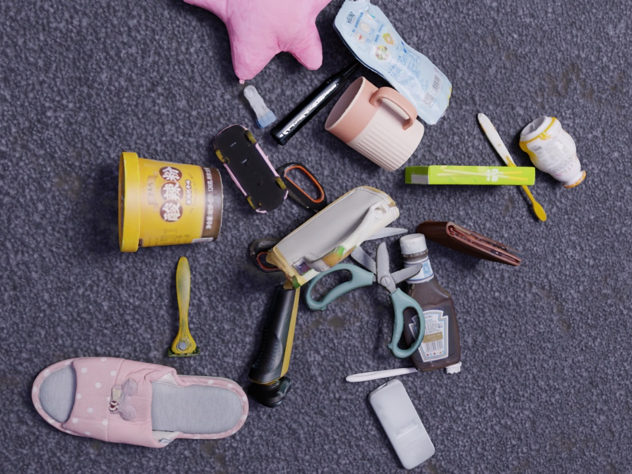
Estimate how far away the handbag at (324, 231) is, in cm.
73.3
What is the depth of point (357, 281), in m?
0.825
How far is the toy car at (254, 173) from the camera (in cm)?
78.7
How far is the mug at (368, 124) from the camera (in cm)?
78.6
